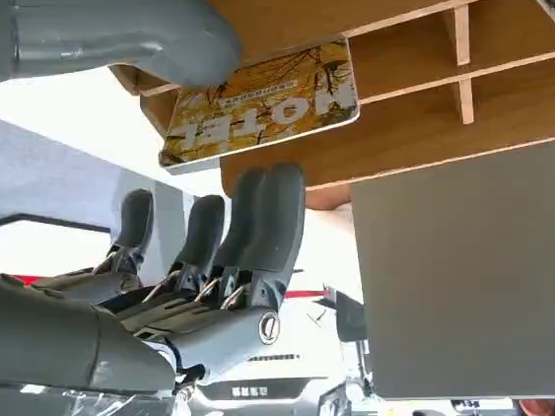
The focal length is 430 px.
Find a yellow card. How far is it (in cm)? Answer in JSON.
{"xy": [261, 102], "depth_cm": 12.0}
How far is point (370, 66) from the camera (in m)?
0.14
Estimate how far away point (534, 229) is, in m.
0.27
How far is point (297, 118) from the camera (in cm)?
10.8
